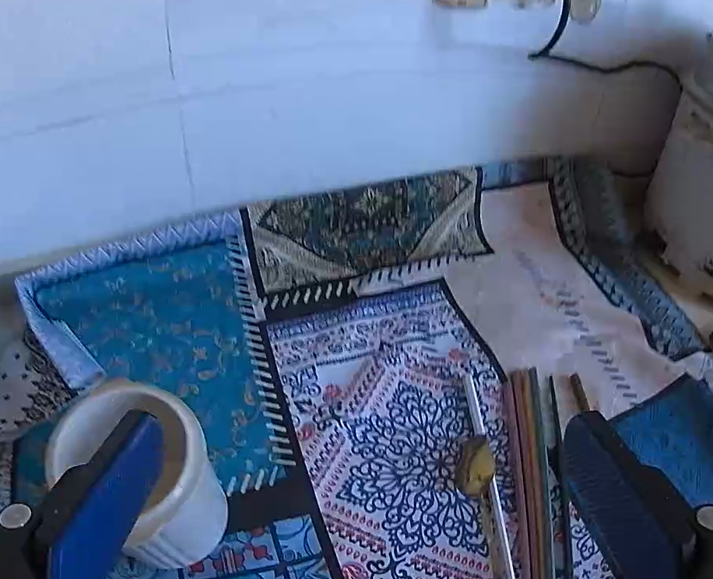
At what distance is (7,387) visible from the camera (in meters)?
0.323

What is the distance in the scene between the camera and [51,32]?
27.2cm

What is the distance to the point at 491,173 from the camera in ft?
1.574

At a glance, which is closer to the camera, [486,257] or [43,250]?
[43,250]

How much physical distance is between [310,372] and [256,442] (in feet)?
0.238

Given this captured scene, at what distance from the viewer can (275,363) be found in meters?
0.376

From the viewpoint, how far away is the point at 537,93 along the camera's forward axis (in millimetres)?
435

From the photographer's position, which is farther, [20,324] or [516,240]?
[516,240]

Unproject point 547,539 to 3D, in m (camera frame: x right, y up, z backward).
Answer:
(0.125, -0.165, -0.266)

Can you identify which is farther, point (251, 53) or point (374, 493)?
point (251, 53)

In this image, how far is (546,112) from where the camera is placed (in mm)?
452

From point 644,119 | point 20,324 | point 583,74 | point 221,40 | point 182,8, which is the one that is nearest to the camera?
point 182,8

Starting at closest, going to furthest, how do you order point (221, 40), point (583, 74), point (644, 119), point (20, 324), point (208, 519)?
point (208, 519)
point (221, 40)
point (20, 324)
point (583, 74)
point (644, 119)

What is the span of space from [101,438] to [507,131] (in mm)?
448

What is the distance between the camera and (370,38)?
0.358 metres

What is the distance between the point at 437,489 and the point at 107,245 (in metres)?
0.342

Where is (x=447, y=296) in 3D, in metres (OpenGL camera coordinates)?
(0.084, -0.007, -0.437)

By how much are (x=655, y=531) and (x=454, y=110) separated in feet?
1.383

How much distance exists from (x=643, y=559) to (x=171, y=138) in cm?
40.9

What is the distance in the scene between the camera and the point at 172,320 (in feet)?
1.325

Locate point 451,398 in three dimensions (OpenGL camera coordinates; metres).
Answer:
(0.072, -0.084, -0.356)

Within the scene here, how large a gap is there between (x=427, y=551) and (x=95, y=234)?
0.388 meters

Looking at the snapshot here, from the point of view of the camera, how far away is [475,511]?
0.949ft
